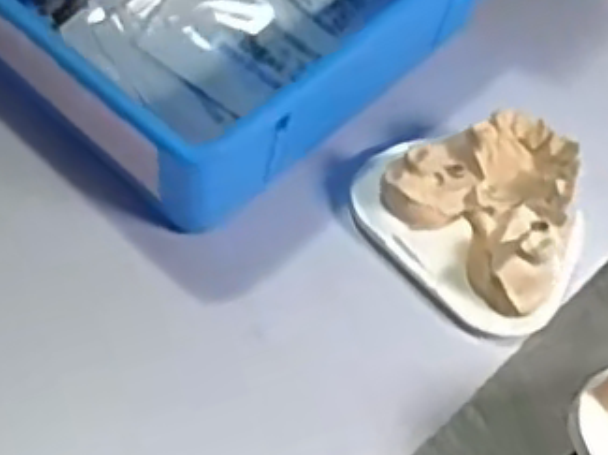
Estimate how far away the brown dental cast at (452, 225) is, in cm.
37.4
